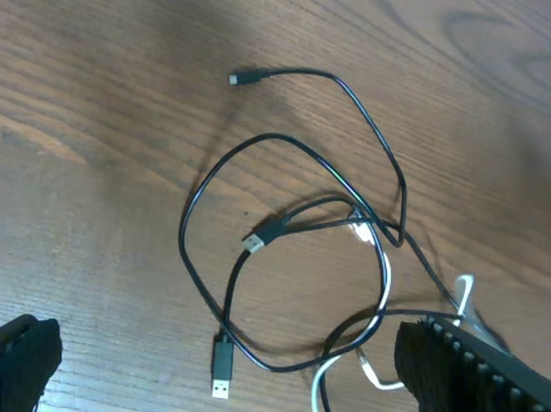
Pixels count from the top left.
the black USB plug @ (x=224, y=347) offset left or right ... Left by 5 millimetres.
measured depth of the black USB plug @ (x=224, y=347) ... 314 millimetres.
